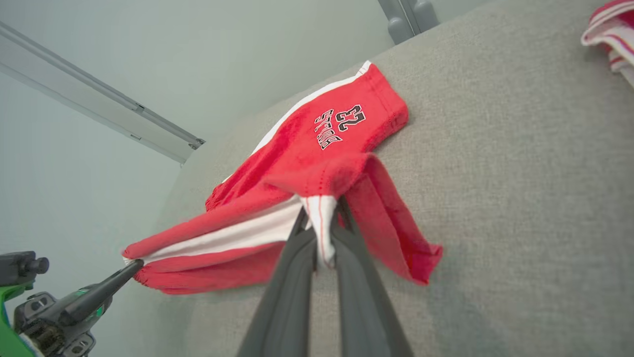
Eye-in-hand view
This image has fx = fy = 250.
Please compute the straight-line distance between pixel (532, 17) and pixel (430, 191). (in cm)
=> 18.1
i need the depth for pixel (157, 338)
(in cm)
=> 31.3
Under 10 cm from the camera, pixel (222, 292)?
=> no
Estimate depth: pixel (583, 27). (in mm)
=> 169
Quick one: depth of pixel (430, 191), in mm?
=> 180
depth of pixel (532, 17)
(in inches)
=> 7.9
